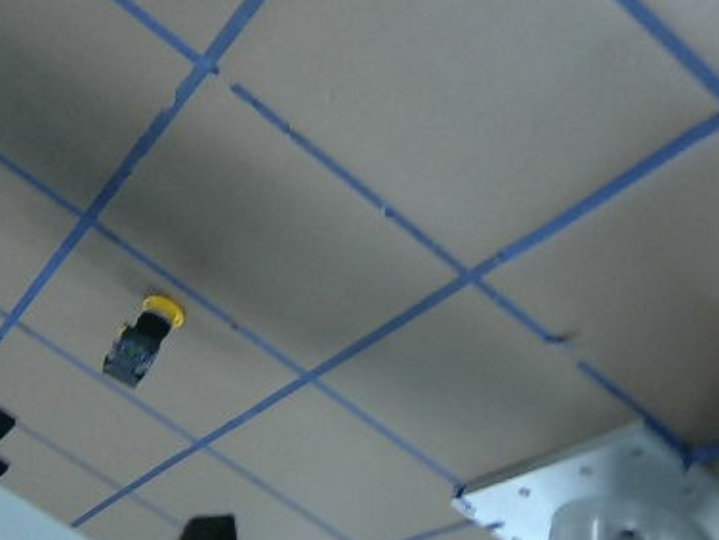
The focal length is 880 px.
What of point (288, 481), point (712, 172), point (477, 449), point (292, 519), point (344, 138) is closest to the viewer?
point (712, 172)

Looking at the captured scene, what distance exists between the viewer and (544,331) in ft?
2.17

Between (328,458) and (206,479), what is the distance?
210 mm

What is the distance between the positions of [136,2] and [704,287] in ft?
1.36

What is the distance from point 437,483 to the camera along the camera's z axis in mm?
890

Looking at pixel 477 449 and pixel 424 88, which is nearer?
pixel 424 88

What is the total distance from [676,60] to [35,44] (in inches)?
17.35

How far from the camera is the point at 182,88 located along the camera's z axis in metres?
0.62

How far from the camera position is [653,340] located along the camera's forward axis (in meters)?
0.63

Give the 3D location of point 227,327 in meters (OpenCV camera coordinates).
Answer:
(-0.118, 0.051, 0.817)

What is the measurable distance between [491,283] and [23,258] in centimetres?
46.1

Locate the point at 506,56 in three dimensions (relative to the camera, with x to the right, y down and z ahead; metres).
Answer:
(0.084, -0.123, 0.497)

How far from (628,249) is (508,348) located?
15.5 cm

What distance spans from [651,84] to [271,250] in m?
0.34

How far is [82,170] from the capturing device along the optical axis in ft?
2.38

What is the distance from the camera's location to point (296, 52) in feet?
1.82

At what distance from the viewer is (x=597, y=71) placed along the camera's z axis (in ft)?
1.58

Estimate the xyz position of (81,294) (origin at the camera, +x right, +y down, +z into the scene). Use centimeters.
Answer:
(-26.2, 2.2, 86.7)

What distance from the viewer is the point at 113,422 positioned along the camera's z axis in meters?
1.05

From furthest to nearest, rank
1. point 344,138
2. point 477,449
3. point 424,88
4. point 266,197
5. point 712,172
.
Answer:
point 477,449 → point 266,197 → point 344,138 → point 424,88 → point 712,172

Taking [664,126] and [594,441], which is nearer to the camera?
[664,126]

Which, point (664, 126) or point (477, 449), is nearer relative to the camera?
point (664, 126)

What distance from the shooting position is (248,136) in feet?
2.05
